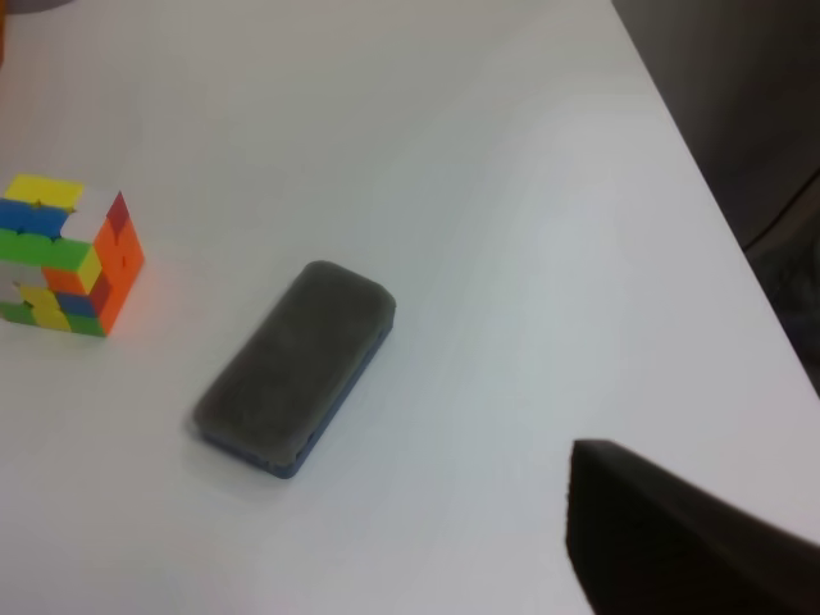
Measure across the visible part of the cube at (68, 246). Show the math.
True size: about 6.6 cm
Edges: (54, 328), (80, 184)
Apparent size = sqrt((80 - 54)^2 + (328 - 184)^2) = 146 px
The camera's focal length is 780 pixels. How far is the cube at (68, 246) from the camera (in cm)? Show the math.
Distance from the camera = focal length * true size / apparent size = 780 * 6.6 / 146 = 35.3 cm
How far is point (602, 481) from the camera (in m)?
0.11
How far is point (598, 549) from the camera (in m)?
0.11
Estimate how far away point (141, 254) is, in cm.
38.8
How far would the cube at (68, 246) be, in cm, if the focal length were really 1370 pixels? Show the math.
Distance from the camera = focal length * true size / apparent size = 1370 * 6.6 / 146 = 61.9 cm
